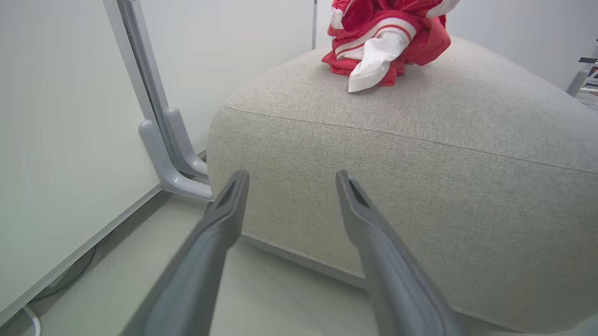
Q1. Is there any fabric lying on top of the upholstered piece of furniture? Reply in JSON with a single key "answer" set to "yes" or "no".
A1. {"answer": "yes"}

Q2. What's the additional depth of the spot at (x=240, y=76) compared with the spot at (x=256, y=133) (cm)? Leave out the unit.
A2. 50.5

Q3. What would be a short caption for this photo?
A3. Red and white garment on grey seat

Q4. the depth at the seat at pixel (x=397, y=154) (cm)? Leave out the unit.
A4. 24.0

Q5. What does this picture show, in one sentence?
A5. Two dark gripper fingers point towards a rounded grey upholstered seat with a crumpled red and white garment on top, beside white panels with grey metal supports.

